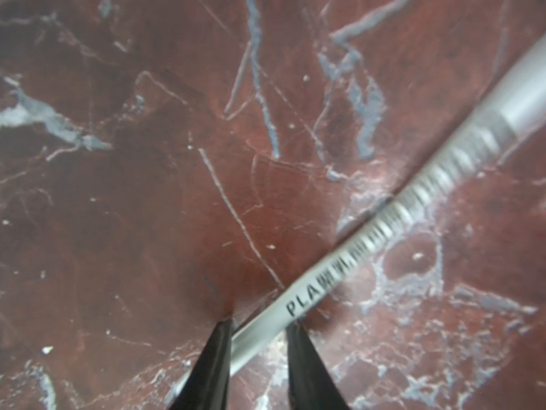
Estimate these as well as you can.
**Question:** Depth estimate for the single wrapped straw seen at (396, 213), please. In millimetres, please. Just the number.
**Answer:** 87

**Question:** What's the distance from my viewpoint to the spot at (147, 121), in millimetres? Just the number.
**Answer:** 80

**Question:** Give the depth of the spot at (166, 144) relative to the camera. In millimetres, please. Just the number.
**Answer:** 82

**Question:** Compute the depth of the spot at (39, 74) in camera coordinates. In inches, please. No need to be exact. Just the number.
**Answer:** 3

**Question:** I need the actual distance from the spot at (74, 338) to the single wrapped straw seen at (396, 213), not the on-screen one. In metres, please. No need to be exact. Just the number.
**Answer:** 0.15

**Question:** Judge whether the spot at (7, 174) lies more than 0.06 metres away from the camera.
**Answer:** yes

